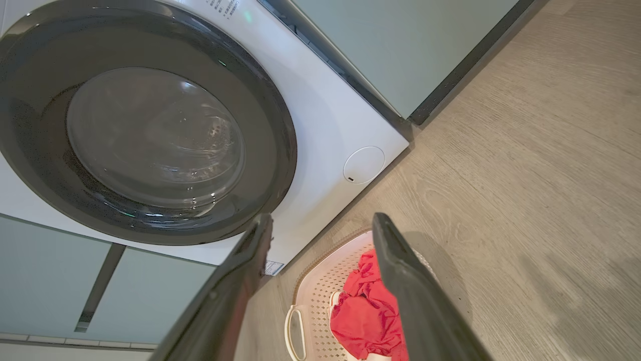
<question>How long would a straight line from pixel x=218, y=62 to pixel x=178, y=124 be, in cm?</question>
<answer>~16.1 centimeters</answer>
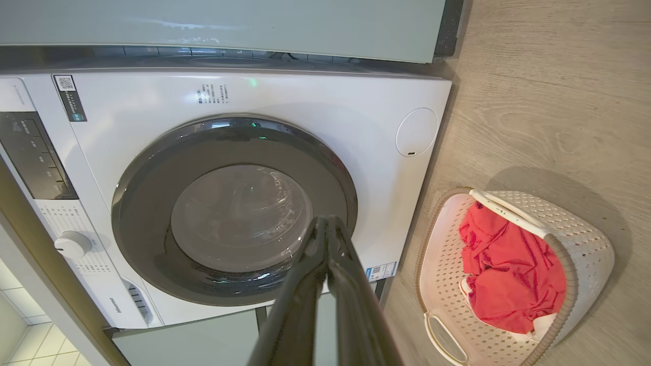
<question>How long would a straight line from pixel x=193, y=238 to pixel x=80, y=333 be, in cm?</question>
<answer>~33.6 centimeters</answer>
